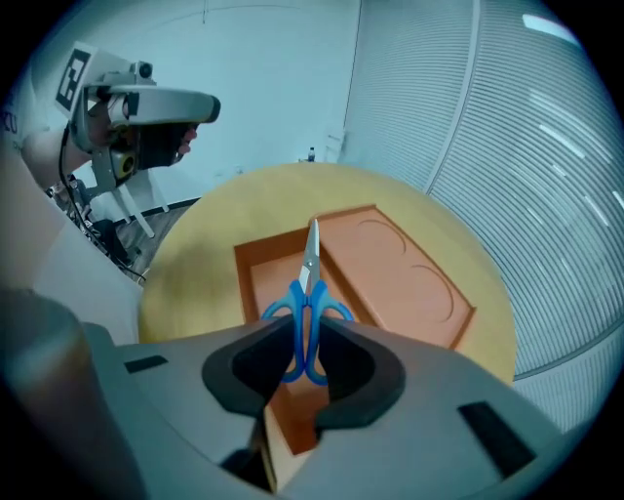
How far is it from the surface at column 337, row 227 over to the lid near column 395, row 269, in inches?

4.0

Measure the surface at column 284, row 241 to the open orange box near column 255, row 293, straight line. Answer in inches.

3.6

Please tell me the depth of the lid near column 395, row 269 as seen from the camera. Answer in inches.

7.0

